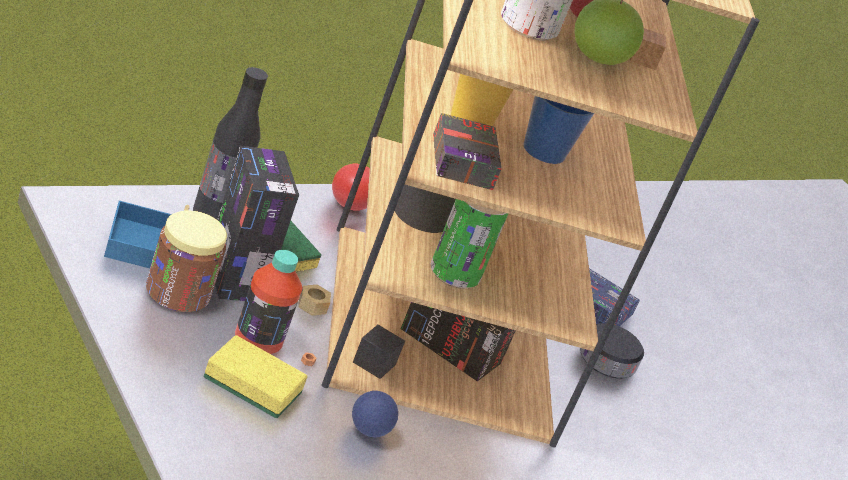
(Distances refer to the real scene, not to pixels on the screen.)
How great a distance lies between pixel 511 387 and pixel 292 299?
33.2 cm

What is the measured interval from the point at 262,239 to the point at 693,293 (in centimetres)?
75.8

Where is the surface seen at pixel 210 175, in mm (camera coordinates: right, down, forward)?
(-289, -87, 2330)

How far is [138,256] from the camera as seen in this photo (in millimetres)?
2229

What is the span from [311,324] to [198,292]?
167 millimetres

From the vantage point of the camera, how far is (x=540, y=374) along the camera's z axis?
2.31 m

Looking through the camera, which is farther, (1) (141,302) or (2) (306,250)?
(2) (306,250)

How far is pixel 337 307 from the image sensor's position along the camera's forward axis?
228.9cm

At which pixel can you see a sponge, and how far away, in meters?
[255,376], 2.081 meters

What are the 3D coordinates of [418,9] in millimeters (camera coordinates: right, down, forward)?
(-7, -303, 2260)

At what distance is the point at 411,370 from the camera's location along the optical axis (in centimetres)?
222.8

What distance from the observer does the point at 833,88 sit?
5.13 meters

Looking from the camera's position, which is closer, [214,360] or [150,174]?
[214,360]

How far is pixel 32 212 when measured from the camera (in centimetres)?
226.5

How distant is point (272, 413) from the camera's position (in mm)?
2074

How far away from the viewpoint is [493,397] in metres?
2.24

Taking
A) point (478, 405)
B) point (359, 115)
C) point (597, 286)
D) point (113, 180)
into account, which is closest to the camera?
point (478, 405)

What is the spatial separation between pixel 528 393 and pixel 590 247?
0.43m

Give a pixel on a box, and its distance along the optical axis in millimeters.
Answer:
(254, 217), 2168 millimeters
